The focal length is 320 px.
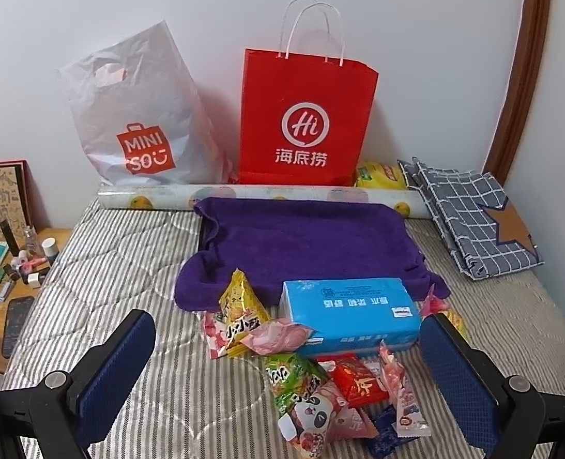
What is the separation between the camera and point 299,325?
290 millimetres

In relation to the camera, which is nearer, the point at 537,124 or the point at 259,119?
the point at 259,119

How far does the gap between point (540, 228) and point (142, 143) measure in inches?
35.64

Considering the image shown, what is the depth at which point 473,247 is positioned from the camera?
1.646 ft

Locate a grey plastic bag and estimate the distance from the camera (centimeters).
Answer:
(139, 115), 44.8 centimeters

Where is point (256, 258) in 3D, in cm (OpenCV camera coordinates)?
(-3.8, 4.4, 47.1)

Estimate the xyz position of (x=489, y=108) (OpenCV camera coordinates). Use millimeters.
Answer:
(552, -320, 672)

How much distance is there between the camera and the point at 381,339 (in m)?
0.329

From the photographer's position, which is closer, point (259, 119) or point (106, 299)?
point (106, 299)

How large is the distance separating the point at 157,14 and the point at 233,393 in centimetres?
65.6

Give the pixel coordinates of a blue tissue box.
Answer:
(351, 319)

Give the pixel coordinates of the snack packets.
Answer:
(318,388)

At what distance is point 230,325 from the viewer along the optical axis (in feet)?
1.043

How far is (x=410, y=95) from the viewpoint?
0.648 meters

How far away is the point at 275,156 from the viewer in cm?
57.8

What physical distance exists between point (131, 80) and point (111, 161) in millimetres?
168

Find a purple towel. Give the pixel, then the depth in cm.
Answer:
[307,241], 52.0 cm

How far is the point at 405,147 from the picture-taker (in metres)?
0.724

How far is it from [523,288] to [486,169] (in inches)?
16.50

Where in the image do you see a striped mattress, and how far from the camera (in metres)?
[116, 285], 0.397 metres

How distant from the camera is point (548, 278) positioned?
569mm

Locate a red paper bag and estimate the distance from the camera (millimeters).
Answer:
[307, 120], 537 millimeters
